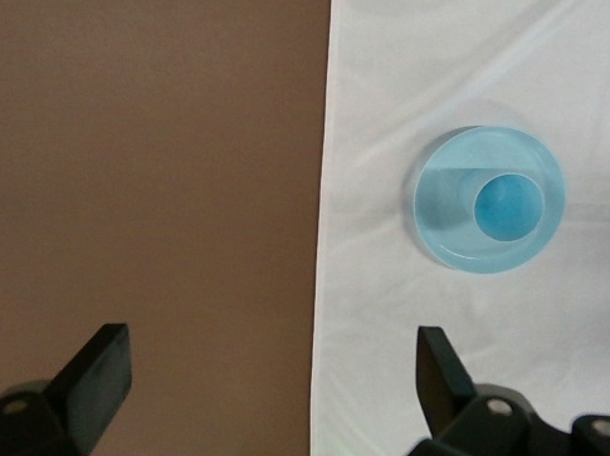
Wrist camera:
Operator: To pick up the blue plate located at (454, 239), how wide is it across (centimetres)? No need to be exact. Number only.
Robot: 18
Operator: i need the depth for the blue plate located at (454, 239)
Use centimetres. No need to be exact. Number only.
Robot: 60
